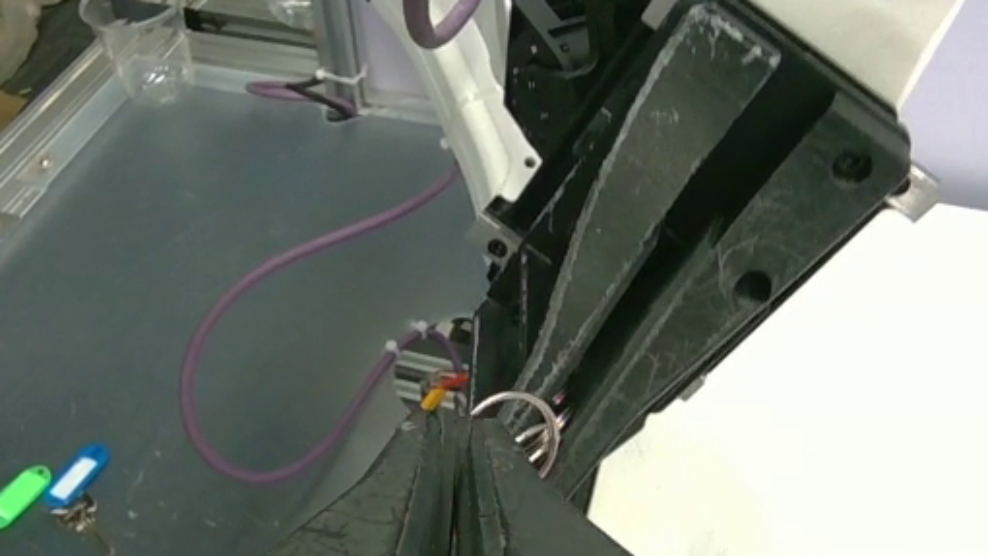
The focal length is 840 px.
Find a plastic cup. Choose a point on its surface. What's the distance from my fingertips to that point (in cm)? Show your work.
Where the fingertips would meet: pixel (453, 437), depth ≈ 14.9 cm
Plastic cup: pixel (130, 10), depth ≈ 85.1 cm
Ahead = object depth - fingertip depth = 85.1 - 14.9 = 70.2 cm
Right of the fingertips ≈ -34.3 cm
Down from the fingertips ≈ -34.7 cm
Distance = sqrt(ahead^2 + right^2 + down^2) = sqrt(70.2^2 + (-34.3)^2 + (-34.7)^2) = 85.5 cm
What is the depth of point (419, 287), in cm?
63.5
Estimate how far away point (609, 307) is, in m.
0.18
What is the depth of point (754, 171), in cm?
18.4
